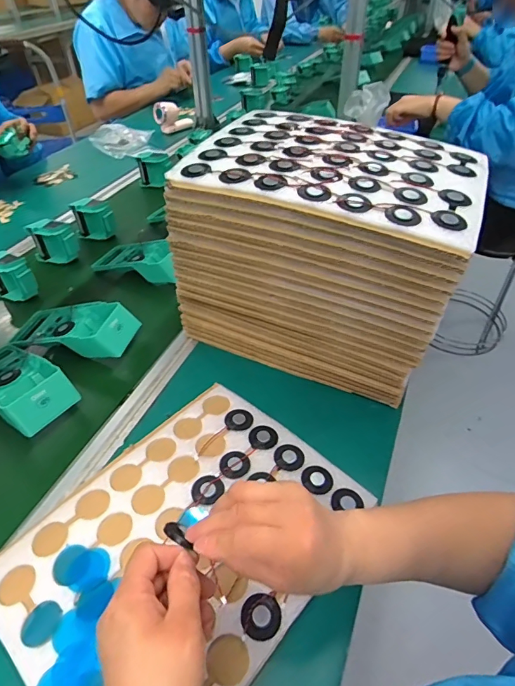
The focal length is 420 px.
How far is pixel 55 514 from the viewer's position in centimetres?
43.4

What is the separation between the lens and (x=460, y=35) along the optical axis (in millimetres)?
1043

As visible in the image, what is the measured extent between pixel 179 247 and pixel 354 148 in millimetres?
236

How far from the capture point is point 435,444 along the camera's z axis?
2313mm

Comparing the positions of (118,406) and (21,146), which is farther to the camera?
(21,146)

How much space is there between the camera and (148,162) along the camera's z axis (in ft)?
3.273

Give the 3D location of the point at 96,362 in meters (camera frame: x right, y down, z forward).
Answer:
(-0.235, 0.028, 0.612)

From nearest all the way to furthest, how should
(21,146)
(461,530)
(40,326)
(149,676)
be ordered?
(149,676), (461,530), (40,326), (21,146)

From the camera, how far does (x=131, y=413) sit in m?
0.540

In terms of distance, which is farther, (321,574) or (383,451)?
(383,451)

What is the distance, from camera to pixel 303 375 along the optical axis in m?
0.575

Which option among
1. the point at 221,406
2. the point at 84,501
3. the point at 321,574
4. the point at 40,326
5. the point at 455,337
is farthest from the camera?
the point at 455,337

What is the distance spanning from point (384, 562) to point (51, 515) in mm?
331

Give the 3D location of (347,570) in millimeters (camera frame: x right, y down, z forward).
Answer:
(65, 165, 304)

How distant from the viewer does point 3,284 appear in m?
0.716

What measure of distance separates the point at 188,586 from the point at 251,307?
0.327 metres

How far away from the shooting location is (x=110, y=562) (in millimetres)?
391

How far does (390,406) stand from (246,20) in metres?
2.039

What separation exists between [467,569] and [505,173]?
41.84 inches

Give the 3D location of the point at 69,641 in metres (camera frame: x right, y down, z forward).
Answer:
(-0.158, 0.250, 0.352)

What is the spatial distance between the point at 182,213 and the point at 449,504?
396mm

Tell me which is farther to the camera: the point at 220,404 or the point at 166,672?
the point at 220,404

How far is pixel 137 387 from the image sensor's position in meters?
0.574
